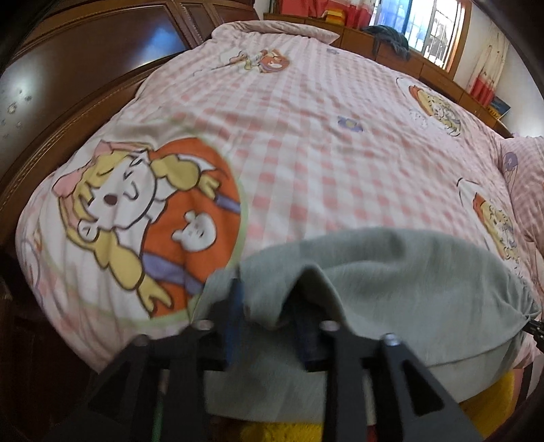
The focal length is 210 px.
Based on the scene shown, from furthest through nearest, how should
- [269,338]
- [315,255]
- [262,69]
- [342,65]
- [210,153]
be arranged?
[342,65] → [262,69] → [210,153] → [315,255] → [269,338]

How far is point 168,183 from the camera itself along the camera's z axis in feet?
0.665

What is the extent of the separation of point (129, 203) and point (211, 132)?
14.6cm

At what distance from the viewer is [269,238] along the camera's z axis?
0.592 feet

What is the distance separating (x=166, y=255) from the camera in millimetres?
163

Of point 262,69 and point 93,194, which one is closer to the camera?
point 93,194

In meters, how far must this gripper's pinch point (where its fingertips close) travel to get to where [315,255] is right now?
0.053

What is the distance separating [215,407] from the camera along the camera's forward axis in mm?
107

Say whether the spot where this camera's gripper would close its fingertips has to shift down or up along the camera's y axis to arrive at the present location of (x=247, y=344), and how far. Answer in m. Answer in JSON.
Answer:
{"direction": "down", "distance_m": 0.044}

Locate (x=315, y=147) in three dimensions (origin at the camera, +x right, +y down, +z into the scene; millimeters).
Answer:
(74, -119, 269)

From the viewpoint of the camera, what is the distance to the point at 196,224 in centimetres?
17.7

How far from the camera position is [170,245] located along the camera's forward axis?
0.168 meters

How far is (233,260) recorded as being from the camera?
166mm

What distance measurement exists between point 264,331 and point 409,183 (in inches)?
11.67

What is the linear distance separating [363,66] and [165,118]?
77.0 centimetres

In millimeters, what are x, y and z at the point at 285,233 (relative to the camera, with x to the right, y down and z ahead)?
(20, 1, 185)

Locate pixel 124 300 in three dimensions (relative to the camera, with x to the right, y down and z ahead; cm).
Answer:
(-11.2, 5.6, 13.6)

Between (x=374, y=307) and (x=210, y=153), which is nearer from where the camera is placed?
(x=374, y=307)

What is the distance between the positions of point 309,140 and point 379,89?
0.521 m

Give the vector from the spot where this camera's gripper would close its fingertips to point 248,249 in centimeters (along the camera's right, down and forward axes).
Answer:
(-1.2, -2.0, 4.2)

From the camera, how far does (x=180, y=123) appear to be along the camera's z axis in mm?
248

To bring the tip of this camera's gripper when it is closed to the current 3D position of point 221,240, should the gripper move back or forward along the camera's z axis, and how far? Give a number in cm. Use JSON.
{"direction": "forward", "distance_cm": 4.1}

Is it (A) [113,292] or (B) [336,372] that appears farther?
(A) [113,292]

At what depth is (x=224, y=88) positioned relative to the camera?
1.145ft

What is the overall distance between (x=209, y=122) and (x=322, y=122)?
0.191 meters

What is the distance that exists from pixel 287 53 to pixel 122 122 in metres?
0.586

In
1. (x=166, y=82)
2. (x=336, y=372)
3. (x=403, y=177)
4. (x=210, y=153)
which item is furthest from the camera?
(x=166, y=82)
